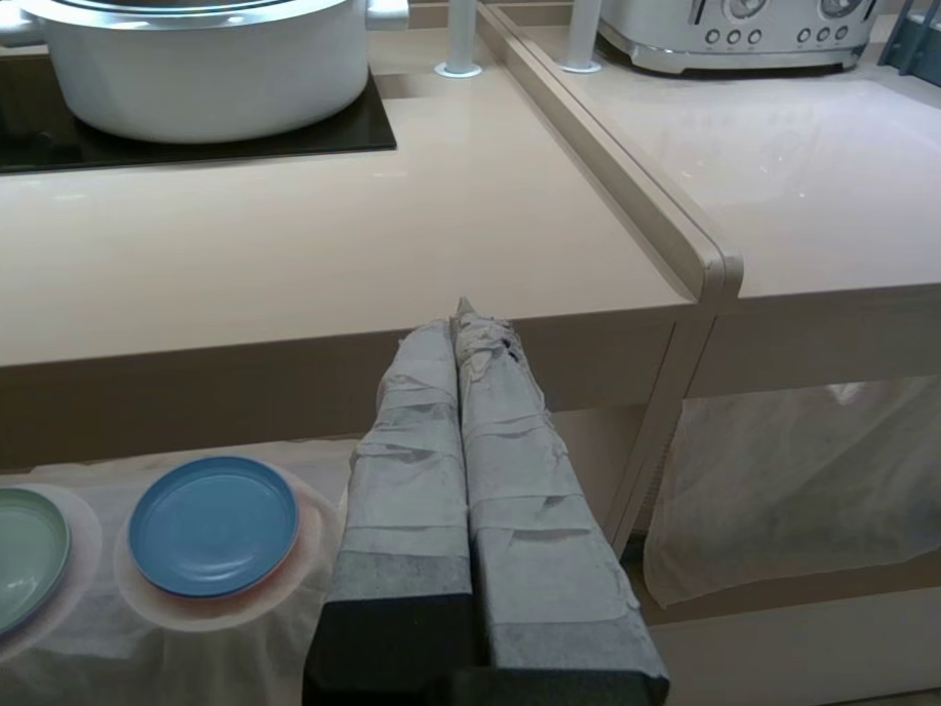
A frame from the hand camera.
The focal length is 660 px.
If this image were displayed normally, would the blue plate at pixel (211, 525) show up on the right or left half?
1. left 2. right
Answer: 1
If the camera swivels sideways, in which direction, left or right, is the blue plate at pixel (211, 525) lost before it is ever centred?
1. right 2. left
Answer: 1
